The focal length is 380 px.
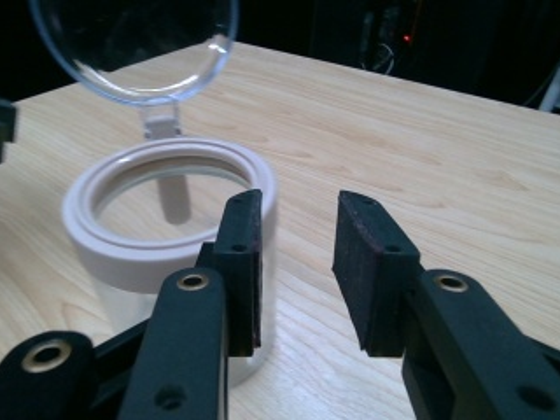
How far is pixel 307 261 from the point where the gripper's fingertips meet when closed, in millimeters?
132

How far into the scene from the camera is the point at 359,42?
4.777ft

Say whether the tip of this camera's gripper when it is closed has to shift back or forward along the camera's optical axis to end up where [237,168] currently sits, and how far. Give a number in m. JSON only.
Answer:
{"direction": "forward", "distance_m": 0.051}

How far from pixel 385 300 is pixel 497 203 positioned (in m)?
0.26

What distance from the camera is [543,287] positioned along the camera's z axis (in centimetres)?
22.7

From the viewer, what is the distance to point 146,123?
0.17 m

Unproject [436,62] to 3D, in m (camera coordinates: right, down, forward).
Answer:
(0.653, -0.617, 1.600)

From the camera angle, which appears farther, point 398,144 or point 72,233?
point 398,144

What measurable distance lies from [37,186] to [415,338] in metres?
0.32

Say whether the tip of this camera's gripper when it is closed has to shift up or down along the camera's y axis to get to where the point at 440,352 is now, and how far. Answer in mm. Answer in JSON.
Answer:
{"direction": "down", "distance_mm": 16}

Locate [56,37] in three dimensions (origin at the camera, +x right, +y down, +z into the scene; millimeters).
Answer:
(-91, -71, 152)

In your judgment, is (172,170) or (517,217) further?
(517,217)

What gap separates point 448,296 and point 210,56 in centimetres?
14.3

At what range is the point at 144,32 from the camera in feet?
0.54

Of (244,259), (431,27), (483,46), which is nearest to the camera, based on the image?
(244,259)

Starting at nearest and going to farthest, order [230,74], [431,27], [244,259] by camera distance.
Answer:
[244,259], [230,74], [431,27]

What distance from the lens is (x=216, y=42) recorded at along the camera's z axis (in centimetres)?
16.6

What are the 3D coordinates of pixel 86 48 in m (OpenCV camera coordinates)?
(-0.082, -0.069, 0.158)

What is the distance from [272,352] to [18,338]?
0.13 m

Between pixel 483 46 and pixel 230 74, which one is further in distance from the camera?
pixel 483 46

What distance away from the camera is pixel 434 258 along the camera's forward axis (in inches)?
9.64

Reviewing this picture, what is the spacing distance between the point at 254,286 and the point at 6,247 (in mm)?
244

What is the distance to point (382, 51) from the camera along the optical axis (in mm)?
1754

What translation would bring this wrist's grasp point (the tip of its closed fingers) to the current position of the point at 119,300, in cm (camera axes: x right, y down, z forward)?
(-6.2, 2.5, 2.0)

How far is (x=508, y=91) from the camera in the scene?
154.9 centimetres

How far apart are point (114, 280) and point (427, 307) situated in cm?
9.8

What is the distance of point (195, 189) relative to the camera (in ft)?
0.61
